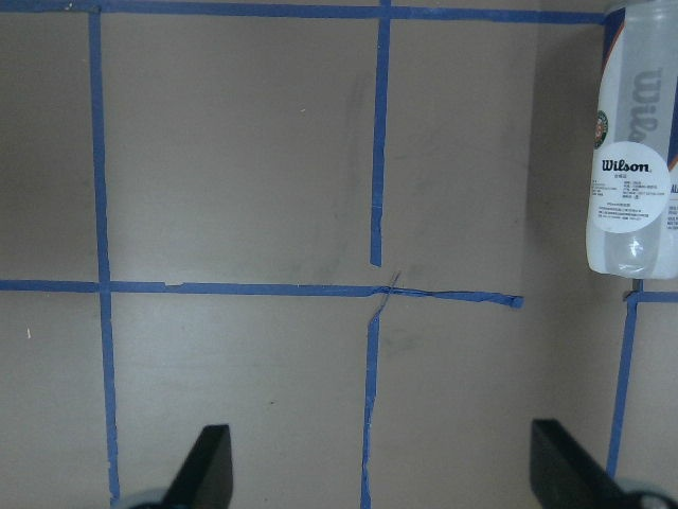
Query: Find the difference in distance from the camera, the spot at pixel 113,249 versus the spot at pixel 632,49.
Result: 3.0 inches.
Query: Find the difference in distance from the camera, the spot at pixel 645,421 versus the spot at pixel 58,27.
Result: 2.5 inches.
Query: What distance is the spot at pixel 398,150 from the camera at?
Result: 16.9 inches.
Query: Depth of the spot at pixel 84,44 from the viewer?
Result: 16.3 inches.
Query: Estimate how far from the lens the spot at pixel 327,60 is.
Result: 16.4 inches.
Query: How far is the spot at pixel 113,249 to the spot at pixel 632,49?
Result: 17.8 inches.
